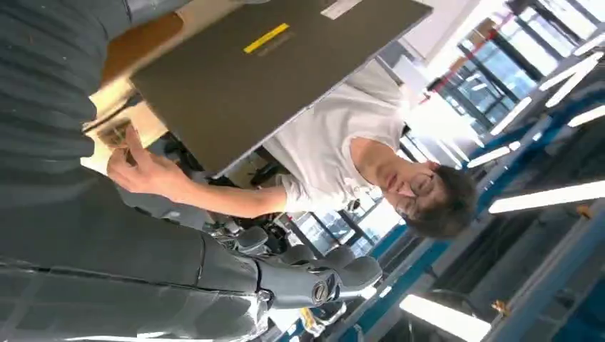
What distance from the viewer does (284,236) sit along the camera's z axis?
6.929ft

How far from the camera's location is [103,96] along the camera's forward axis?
426 millimetres

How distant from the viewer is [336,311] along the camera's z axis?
204.4 cm
